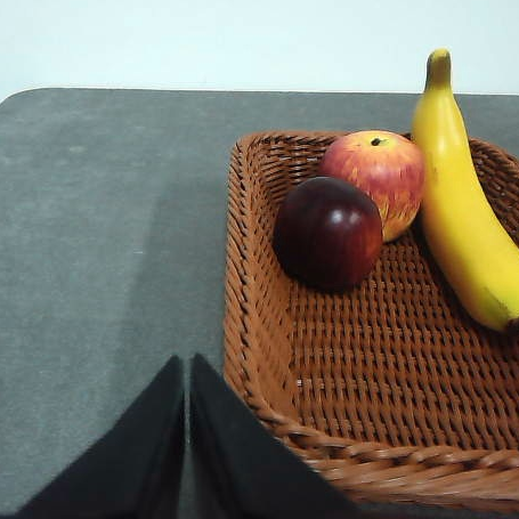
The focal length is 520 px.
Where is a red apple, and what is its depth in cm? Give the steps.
Position in the image: (380, 162)
Edge pixels: (344, 135), (417, 210)
Size in the image = √((417 − 344)² + (210 − 135)²) = 105 px
Physical size ≈ 6.8 cm
Depth = focal length × physical size ÷ size in the image = 520 × 6.8 ÷ 105 = 33.7 cm
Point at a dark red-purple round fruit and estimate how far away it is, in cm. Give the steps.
Position in the image: (327, 233)
Edge pixels: (278, 216), (380, 250)
Size in the image = √((380 − 278)² + (250 − 216)²) = 108 px
Physical size ≈ 6.2 cm
Depth = focal length × physical size ÷ size in the image = 520 × 6.2 ÷ 108 = 29.9 cm
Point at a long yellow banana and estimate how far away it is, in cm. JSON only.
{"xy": [496, 285], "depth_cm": 26.9}
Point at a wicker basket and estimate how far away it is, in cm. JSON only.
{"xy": [400, 398], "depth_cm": 25.0}
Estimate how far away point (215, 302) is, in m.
0.320
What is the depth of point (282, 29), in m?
0.649
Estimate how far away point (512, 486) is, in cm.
16.0
